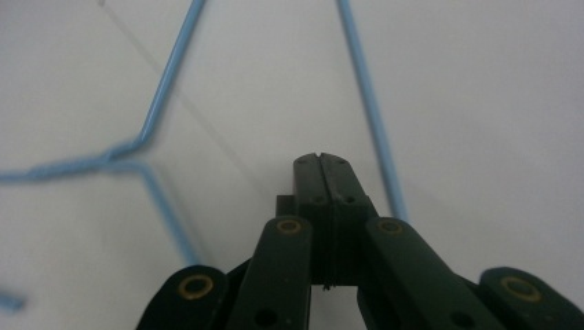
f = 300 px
Taking depth into account, what's the distance between the point at (311, 43) and the point at (522, 117)? Reply in plain English.
The estimated distance from the point at (522, 117) to the point at (311, 43) is 97 mm.
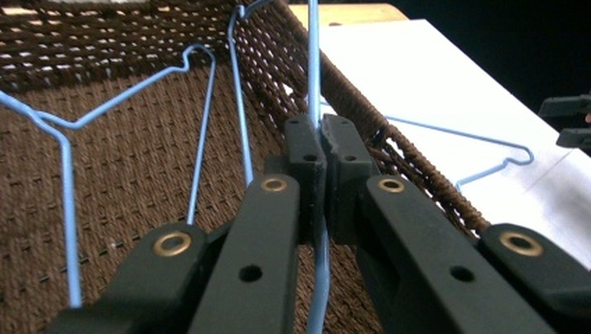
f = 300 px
Taking depth into account, what's the distance between the point at (246, 181) and the point at (455, 88)? Reply in plain English.
The estimated distance from the point at (455, 88) to the point at (246, 181) is 446 mm.
